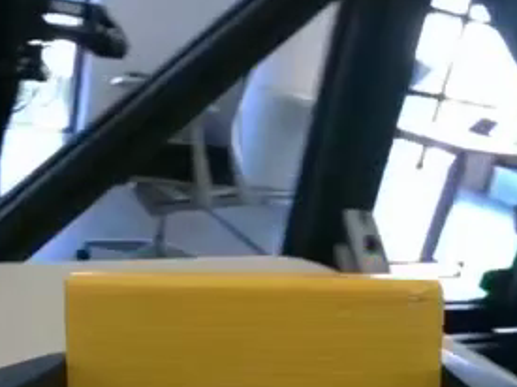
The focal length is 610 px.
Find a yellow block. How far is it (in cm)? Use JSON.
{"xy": [230, 363], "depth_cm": 9.5}
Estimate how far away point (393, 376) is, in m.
0.09
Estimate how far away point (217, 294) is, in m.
0.09
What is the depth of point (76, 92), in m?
2.77
